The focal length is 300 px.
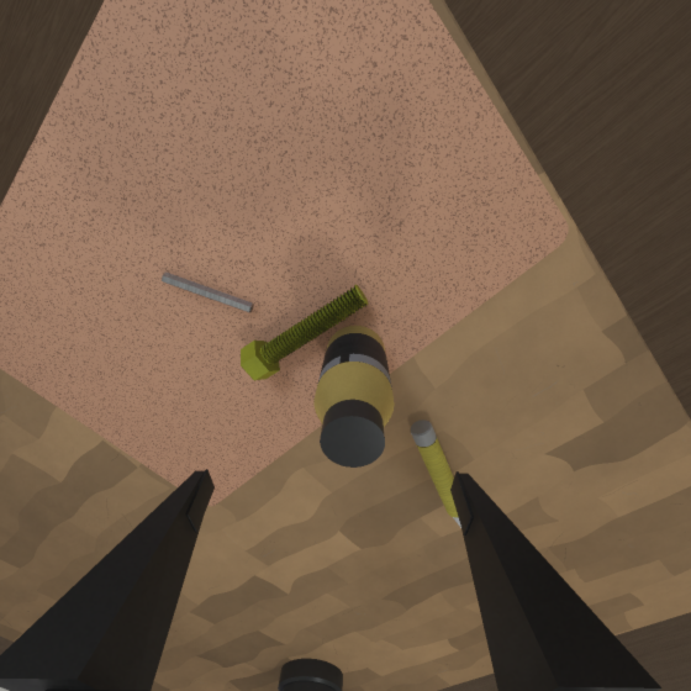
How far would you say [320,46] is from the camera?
158mm

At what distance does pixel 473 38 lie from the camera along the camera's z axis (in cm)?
77.8

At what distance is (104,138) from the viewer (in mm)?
180

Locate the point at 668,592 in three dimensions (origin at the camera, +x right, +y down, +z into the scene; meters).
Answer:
(0.345, 0.265, 0.326)

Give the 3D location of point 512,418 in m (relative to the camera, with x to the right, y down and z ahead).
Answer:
(0.135, 0.059, 0.246)

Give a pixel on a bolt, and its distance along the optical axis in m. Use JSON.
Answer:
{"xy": [269, 353], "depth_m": 0.211}

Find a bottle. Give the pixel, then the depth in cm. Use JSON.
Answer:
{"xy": [354, 397], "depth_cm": 14.7}

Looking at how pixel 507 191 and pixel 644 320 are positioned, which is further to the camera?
pixel 644 320

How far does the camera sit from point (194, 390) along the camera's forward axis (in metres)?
0.249

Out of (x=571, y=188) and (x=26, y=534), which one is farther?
(x=571, y=188)

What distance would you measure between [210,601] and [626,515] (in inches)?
18.27

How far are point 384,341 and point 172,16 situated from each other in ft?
0.701

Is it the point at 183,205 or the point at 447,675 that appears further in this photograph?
the point at 447,675

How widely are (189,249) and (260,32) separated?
12.4cm

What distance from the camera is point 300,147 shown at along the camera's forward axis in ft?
0.580

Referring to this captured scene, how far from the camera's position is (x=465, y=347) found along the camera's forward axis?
223 mm

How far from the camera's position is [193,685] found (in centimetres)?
47.2

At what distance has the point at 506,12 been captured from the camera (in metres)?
0.755

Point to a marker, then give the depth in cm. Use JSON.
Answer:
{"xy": [434, 463], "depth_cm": 24.6}

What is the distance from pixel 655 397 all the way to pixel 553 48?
101.0 cm
